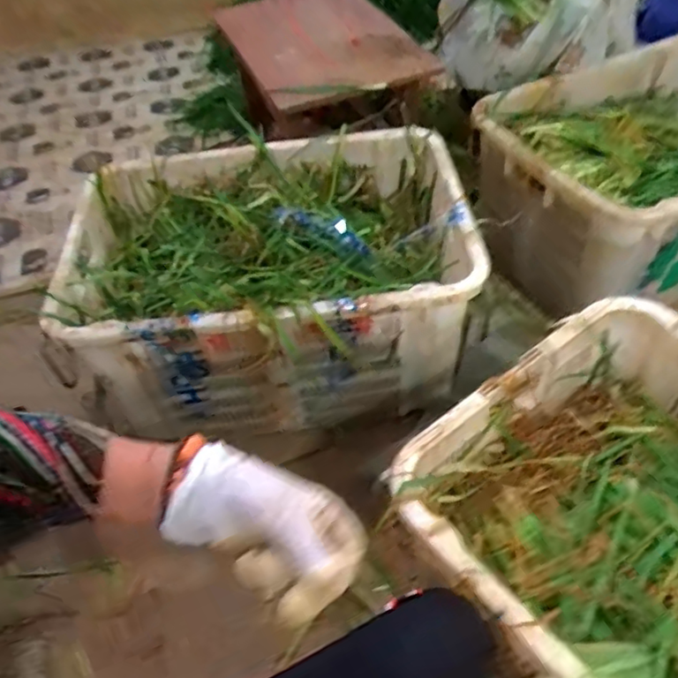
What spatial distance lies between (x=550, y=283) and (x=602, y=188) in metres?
0.308

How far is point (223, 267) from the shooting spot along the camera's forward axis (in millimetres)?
1244

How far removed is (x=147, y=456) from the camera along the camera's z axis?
0.423 m

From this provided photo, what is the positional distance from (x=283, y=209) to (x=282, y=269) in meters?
0.162

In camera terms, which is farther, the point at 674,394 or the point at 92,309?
the point at 92,309

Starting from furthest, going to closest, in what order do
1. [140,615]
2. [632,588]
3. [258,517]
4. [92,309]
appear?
1. [92,309]
2. [140,615]
3. [632,588]
4. [258,517]

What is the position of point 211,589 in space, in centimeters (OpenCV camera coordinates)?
(-20.9, 40.9, 101.6)

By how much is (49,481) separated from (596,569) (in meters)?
0.620

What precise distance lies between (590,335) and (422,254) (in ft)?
1.374

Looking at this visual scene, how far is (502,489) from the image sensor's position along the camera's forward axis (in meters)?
0.820

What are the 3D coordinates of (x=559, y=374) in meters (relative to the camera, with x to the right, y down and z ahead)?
(0.317, 0.052, 0.896)

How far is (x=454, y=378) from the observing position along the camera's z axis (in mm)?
1223

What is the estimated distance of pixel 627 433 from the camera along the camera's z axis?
86.9 centimetres

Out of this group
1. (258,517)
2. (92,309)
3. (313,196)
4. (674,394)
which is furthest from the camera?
(313,196)

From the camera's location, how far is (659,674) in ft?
2.115

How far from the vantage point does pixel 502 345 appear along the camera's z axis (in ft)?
4.095

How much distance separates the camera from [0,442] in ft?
1.291

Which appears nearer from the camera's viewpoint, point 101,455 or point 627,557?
point 101,455

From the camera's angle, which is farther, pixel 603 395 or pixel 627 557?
pixel 603 395

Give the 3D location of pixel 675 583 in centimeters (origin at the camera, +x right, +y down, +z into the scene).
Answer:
(38.6, 28.0, 71.1)

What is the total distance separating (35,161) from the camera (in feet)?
6.749

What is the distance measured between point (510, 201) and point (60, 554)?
1.118 metres

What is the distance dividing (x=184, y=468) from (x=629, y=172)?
1.095 metres
